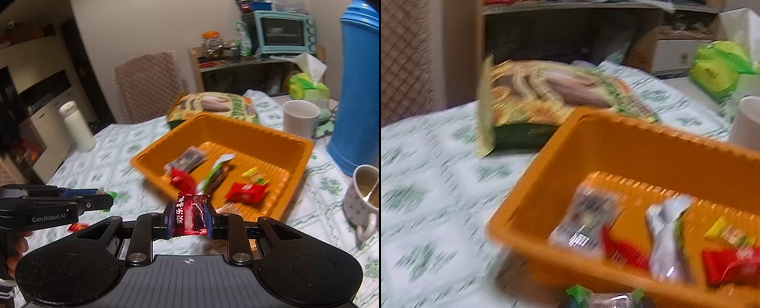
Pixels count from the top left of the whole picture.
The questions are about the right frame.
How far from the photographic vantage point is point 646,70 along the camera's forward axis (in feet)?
4.052

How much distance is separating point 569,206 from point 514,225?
0.107m

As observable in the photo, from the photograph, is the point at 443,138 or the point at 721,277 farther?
the point at 443,138

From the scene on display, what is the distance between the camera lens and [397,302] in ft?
0.853

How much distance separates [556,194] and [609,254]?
9.3 cm

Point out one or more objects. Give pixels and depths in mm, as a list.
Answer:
- orange tray [670,147]: 385 mm

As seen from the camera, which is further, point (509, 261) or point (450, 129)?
point (450, 129)

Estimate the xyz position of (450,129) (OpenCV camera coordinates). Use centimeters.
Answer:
(-15.7, -3.6, 47.4)

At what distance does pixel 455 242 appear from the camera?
31.8cm

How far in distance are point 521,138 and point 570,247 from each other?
16.9cm

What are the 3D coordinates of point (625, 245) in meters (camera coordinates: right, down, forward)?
(0.039, 0.066, 0.261)

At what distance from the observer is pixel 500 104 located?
0.427 metres

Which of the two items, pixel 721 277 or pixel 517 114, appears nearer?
pixel 721 277

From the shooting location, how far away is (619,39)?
1.252 meters

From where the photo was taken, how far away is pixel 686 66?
129.2 cm

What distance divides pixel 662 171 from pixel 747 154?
0.311 ft

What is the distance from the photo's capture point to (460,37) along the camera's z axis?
3.312ft

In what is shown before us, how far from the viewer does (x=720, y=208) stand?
384 mm
